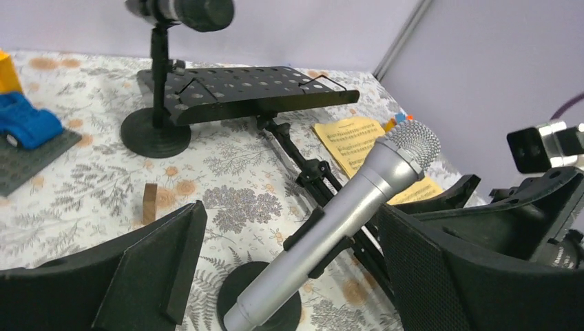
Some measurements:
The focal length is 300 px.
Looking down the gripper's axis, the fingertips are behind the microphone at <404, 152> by 2.9 inches.
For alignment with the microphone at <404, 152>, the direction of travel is right.
